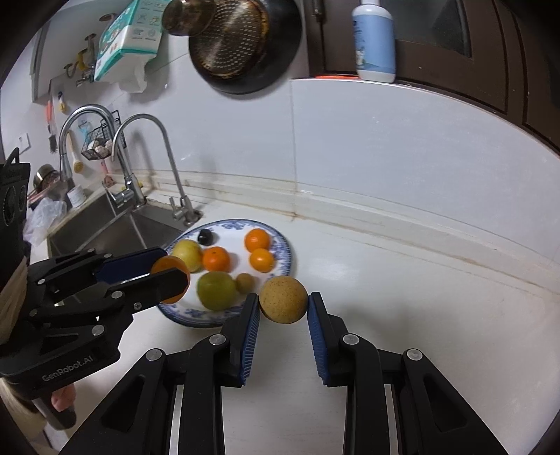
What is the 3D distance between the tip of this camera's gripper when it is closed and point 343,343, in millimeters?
58

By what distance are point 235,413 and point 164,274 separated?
15.3 centimetres

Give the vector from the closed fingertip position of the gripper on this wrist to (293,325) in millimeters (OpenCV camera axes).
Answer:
(10, 61, 105)

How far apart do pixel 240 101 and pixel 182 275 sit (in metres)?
0.330

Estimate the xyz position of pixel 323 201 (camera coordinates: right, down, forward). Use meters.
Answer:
(0.069, -0.066, 0.361)

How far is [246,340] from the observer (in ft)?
0.270

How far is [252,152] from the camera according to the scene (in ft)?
1.250

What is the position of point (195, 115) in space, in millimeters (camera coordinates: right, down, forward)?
(-189, -267, 380)

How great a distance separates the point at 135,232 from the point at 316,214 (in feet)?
1.426

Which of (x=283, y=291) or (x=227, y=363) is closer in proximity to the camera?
(x=227, y=363)

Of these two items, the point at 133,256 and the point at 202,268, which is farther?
the point at 202,268

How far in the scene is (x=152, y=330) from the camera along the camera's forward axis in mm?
226

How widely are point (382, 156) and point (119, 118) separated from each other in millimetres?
811

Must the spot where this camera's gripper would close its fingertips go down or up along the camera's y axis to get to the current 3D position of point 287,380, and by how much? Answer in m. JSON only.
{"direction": "down", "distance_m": 0.104}

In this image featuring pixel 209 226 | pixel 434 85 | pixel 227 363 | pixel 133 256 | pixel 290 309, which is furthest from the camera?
pixel 209 226

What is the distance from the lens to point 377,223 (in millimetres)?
333

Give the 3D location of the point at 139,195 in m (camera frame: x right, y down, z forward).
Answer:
(-0.434, -0.134, 0.534)

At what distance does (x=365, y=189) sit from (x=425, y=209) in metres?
0.106

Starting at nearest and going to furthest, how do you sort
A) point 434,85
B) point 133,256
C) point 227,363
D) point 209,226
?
point 227,363 → point 133,256 → point 434,85 → point 209,226

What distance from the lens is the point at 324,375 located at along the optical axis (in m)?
0.069

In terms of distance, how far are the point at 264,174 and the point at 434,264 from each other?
0.344 meters

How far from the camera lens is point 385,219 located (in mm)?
322

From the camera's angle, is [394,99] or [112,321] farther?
[394,99]

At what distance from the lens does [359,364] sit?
6.4 centimetres

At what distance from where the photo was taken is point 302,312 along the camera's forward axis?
0.113 m

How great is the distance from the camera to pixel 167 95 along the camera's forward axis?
37.1cm

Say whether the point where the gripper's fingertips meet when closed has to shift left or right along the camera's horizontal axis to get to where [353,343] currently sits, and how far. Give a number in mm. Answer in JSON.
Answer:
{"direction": "right", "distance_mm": 27}
